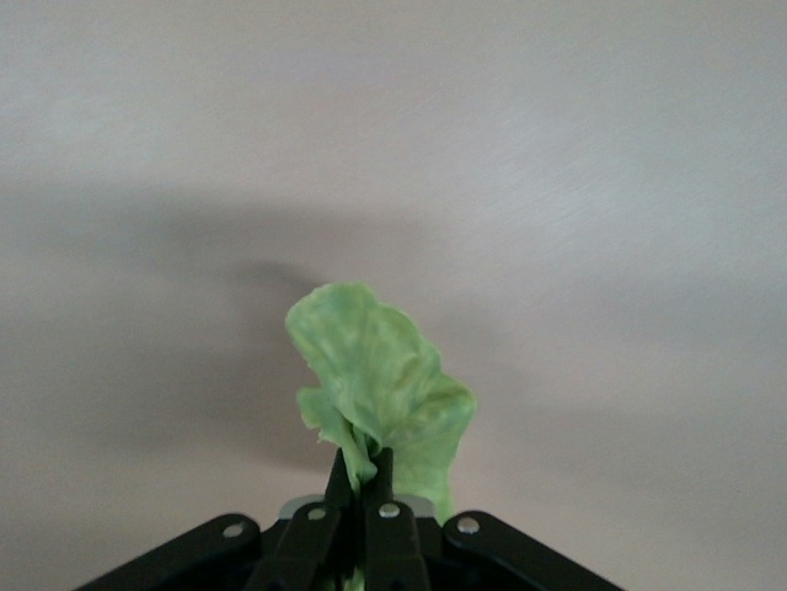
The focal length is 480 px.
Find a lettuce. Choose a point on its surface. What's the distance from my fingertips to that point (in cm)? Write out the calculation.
Where the fingertips would meet: pixel (364, 470), depth ≈ 16.4 cm
Lettuce: pixel (384, 394), depth ≈ 15.6 cm
Forward = object depth − fingertip depth = 15.6 − 16.4 = -0.8 cm
Right of the fingertips ≈ 0.7 cm
Down from the fingertips ≈ -2.8 cm
Distance = √(forward² + right² + down²) = √((-0.8)² + 0.7² + (-2.8)²) = 3.0 cm
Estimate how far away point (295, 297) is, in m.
0.240
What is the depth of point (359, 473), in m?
0.139
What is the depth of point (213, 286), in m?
0.239
